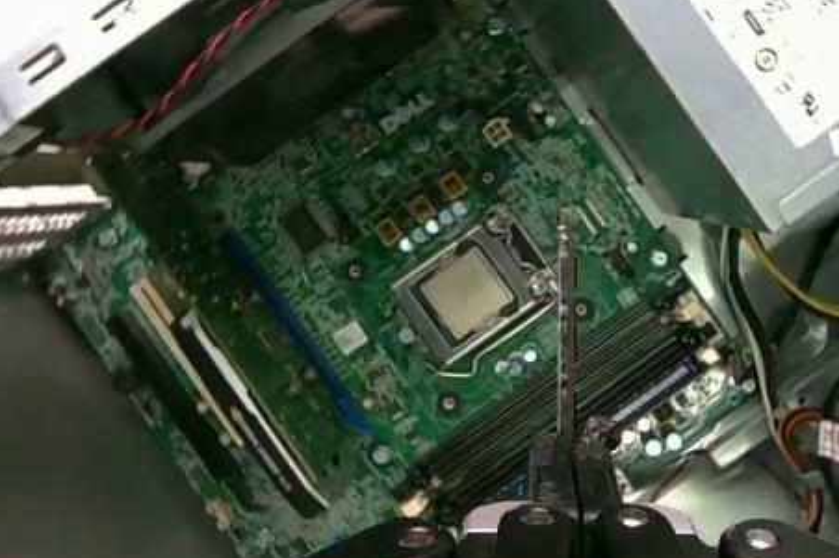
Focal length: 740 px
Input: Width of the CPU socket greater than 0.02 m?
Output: Yes
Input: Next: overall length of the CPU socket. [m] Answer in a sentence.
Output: Along its longest axis, the CPU socket measures 0.066 m.
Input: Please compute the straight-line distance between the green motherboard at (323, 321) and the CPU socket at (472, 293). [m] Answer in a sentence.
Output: Measured point to point, the green motherboard at (323, 321) and the CPU socket at (472, 293) are 0.071 m apart.
